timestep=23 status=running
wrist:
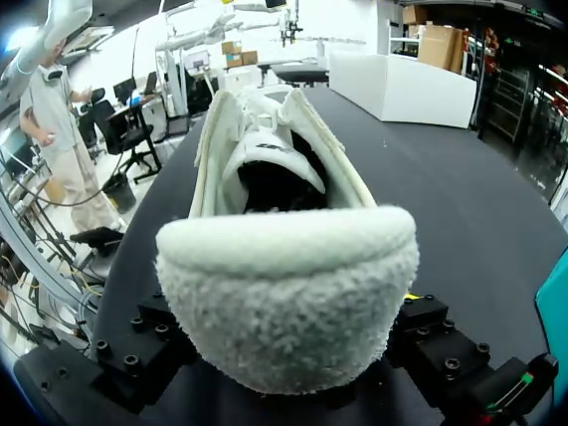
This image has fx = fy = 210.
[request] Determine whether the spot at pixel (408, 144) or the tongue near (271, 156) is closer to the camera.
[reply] tongue near (271, 156)
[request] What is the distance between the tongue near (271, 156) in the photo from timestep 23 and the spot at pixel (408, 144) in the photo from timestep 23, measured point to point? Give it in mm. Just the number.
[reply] 293
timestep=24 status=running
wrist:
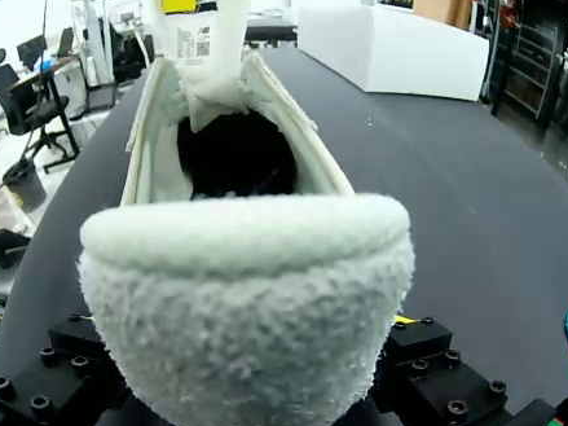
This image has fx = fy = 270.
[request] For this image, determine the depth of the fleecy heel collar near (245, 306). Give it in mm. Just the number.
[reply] 40
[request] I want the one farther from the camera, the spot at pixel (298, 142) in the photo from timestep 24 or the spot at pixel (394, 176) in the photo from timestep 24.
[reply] spot at pixel (394, 176) in the photo from timestep 24
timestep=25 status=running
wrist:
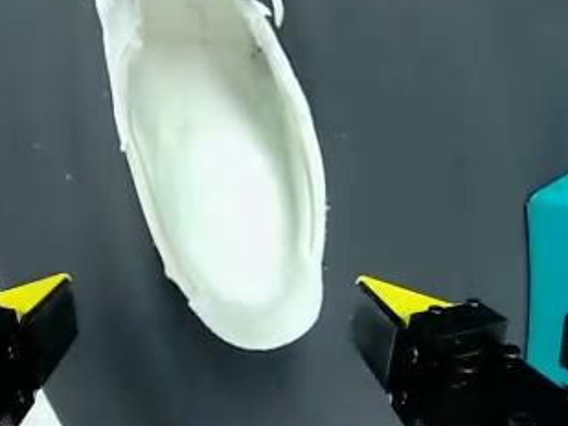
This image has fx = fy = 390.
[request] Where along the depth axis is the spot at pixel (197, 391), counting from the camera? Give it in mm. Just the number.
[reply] 255
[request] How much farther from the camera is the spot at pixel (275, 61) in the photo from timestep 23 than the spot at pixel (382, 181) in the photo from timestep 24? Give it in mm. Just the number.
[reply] 2130
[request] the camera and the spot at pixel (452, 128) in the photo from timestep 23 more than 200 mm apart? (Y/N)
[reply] Y
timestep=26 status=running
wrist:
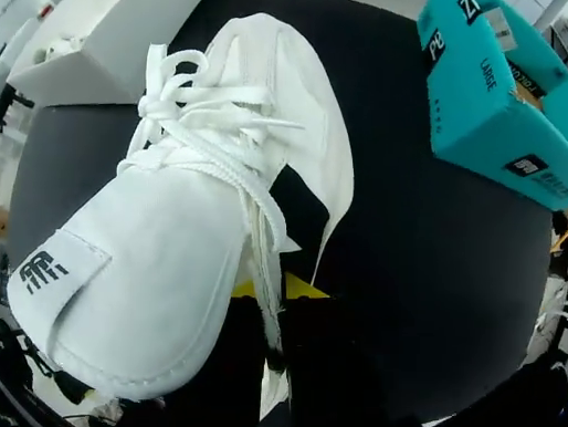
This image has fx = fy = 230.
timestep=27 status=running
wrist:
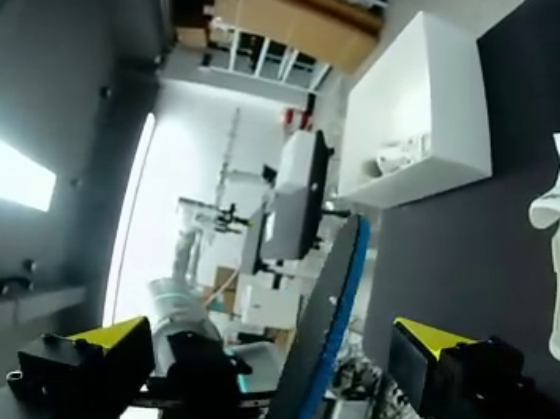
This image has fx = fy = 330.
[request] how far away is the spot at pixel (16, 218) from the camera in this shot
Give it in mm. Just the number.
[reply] 2704
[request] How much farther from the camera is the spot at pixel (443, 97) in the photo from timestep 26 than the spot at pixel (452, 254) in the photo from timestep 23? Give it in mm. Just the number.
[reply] 72
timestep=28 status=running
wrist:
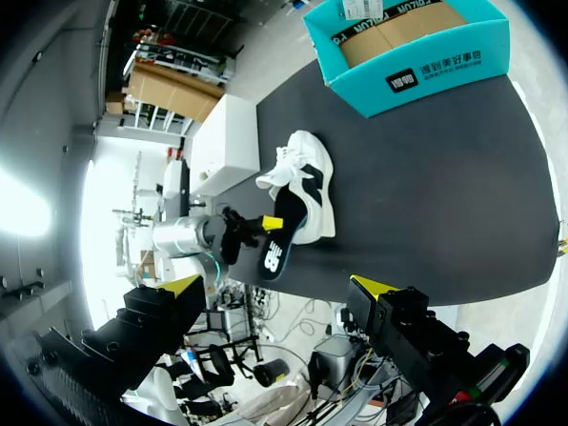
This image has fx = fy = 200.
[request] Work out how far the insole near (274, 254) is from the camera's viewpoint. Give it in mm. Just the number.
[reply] 379
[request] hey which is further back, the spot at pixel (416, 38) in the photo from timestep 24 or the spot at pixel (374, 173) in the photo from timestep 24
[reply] spot at pixel (416, 38) in the photo from timestep 24
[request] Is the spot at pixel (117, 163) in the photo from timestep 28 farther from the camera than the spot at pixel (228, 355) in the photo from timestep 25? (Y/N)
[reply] Y
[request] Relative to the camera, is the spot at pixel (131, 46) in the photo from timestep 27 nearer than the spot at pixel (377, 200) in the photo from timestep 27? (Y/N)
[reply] N
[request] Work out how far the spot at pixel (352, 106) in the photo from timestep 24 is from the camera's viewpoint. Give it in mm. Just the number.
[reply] 346
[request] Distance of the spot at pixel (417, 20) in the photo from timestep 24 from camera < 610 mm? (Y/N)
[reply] Y
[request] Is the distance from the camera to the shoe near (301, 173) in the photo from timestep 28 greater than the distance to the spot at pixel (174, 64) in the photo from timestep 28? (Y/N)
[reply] N
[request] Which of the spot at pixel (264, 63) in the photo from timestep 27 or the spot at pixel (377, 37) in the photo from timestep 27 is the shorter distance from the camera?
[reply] spot at pixel (377, 37) in the photo from timestep 27
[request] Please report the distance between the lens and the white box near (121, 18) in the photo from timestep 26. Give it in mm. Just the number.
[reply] 153
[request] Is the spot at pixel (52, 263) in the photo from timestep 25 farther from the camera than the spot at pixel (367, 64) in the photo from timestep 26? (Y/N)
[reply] N
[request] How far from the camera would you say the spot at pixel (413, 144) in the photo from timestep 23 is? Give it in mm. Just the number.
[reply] 293
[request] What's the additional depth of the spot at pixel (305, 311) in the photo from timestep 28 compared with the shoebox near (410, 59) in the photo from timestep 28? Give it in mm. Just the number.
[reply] 1284
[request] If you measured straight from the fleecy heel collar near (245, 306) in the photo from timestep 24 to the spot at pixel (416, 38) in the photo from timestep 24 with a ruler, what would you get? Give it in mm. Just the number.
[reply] 473
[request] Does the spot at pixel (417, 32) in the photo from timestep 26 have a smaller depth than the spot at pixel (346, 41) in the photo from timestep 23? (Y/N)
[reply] Y
